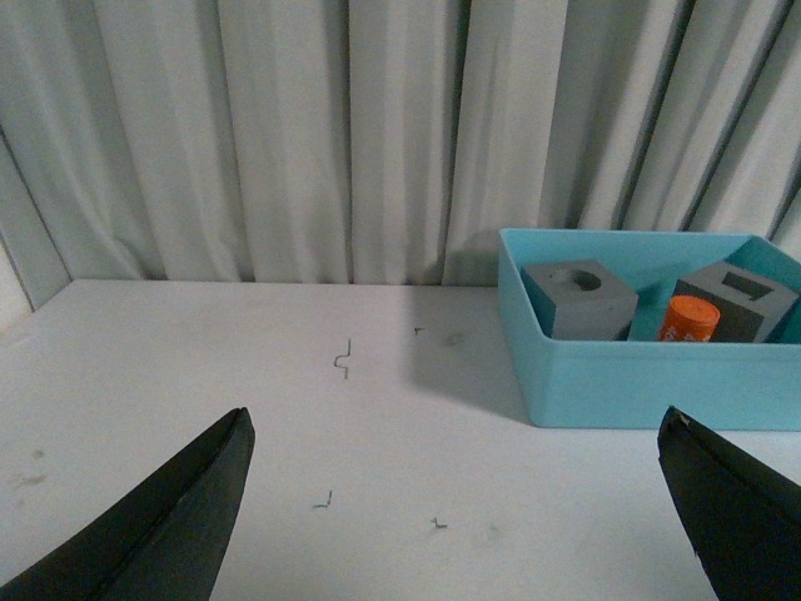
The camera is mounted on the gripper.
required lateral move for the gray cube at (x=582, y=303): right
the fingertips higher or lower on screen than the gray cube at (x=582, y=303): lower
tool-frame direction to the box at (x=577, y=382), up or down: down
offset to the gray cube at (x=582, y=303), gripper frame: right 6.7 in, then down 6.7 in, then forward 13.6 in
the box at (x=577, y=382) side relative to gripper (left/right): right
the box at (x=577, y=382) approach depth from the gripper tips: 10.1 in
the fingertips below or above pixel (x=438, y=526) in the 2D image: above
